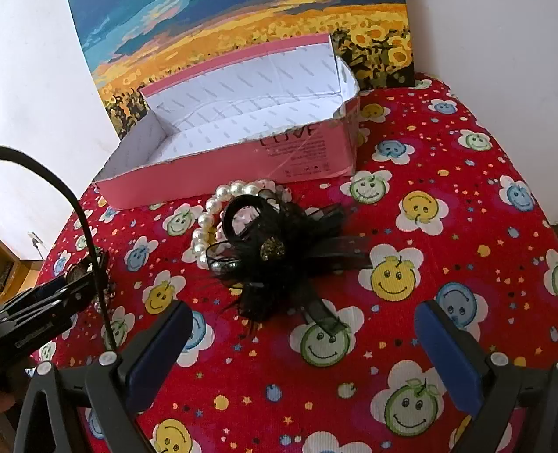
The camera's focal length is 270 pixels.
For the spot at column 404, row 140 versus the spot at column 248, row 402, the deeper object is the spot at column 404, row 140.
Relative to the camera, the spot at column 380, row 155 sits at a depth of 22 centimeters.
Measured from the camera, the spot at column 389, row 297 is 14 centimeters away.
The spot at column 265, row 286 has a depth from the camera of 13 centimeters.
